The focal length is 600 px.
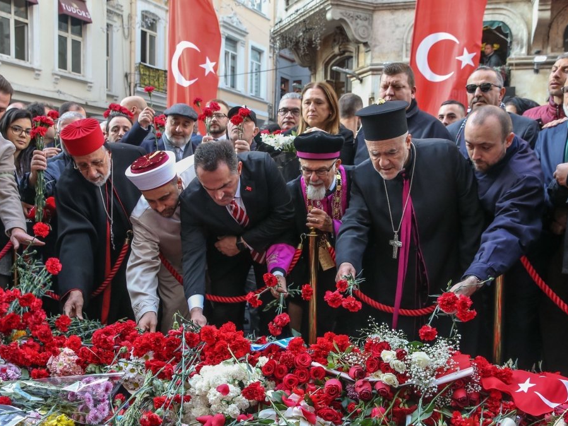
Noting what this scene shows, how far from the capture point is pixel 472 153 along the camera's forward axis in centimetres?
346

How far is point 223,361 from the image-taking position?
255 centimetres

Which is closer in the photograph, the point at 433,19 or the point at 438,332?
the point at 438,332

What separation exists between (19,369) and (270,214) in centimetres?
176

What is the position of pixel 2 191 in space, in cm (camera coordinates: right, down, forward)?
(-193, -15, 405)

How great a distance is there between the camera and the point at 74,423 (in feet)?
7.87

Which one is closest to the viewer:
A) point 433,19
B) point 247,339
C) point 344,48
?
point 247,339

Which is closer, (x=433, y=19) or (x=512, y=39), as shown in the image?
(x=433, y=19)

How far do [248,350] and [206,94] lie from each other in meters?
5.31

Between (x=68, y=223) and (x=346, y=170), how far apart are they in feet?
6.13

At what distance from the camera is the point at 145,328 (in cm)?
349

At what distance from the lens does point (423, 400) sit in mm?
2431

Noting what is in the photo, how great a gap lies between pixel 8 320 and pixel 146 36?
19.6 metres

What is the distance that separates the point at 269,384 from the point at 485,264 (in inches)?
52.1

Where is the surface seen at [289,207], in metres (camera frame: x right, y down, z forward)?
(0.03, -0.03, 3.91)

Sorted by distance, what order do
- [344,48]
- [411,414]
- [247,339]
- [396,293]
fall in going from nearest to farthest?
[411,414], [247,339], [396,293], [344,48]

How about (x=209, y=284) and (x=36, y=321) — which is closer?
(x=36, y=321)

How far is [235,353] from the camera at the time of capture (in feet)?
8.49

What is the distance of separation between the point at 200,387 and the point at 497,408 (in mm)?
1176

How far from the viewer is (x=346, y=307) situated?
2.83 meters

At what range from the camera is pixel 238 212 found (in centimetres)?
389

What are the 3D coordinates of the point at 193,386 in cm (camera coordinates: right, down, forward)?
(-37, 70, 240)

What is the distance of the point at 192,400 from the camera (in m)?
2.41
